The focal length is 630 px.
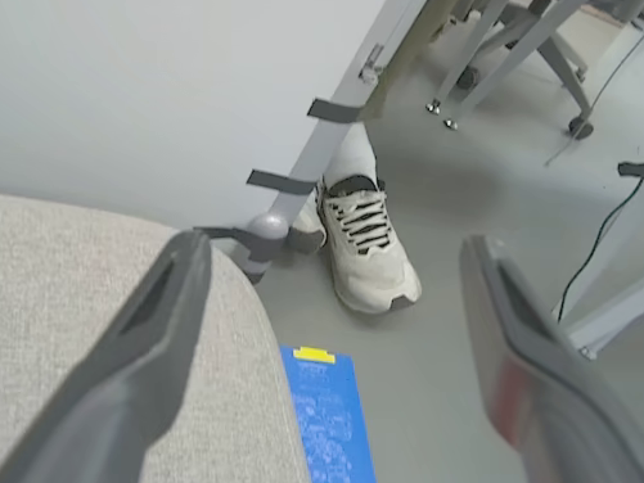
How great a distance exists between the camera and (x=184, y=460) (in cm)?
32.1

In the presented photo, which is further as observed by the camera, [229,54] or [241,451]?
[229,54]

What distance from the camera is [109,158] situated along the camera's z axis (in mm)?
545

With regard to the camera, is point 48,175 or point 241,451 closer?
point 241,451

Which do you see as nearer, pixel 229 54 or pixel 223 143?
pixel 229 54

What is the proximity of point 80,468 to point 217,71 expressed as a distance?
1.519 feet

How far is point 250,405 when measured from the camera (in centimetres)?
37.2

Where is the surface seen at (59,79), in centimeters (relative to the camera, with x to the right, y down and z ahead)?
(-20.3, -12.5, 47.7)

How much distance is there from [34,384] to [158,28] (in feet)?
0.910

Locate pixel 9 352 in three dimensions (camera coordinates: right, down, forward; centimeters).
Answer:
(-15.2, 5.4, 30.9)

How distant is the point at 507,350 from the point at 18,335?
295 mm

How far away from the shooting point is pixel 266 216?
645 millimetres

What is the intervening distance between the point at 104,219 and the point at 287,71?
0.193 meters

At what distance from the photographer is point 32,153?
524 mm

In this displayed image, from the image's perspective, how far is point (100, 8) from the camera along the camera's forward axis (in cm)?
44.1

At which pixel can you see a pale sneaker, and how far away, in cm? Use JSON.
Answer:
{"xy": [366, 242], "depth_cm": 106.8}

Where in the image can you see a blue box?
[332,452]

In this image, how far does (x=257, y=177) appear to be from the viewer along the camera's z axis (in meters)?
0.599

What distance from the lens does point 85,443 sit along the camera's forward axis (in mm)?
73
